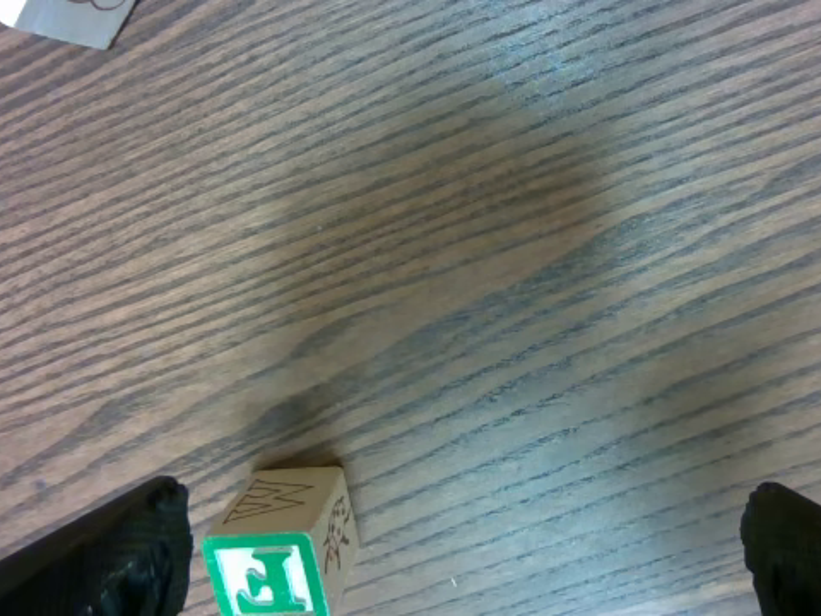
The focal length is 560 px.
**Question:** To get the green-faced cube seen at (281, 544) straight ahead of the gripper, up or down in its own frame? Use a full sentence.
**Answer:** In the gripper's frame, pointing straight at the green-faced cube seen at (281, 544) requires the gripper to move down.

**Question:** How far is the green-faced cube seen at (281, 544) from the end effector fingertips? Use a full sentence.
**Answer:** Distance from the claw tips to the green-faced cube seen at (281, 544) is estimated at 0.073 m.

